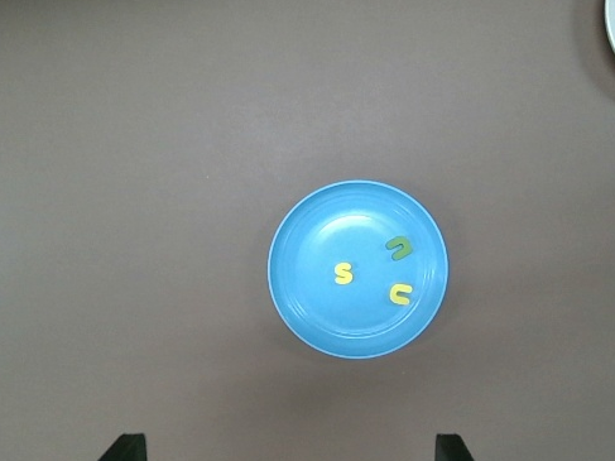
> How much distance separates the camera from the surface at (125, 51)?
approximately 21.9 inches
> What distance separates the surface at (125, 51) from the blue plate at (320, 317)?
approximately 14.4 inches
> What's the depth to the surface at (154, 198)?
approximately 22.2 inches
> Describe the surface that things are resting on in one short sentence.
The surface is smooth, plain and greyish-brown.
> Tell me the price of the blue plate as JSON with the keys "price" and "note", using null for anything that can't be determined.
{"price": null, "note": "The price can't be told from the photo."}
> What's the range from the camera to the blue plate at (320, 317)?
approximately 21.7 inches
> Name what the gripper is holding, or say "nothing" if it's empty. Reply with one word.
Nothing
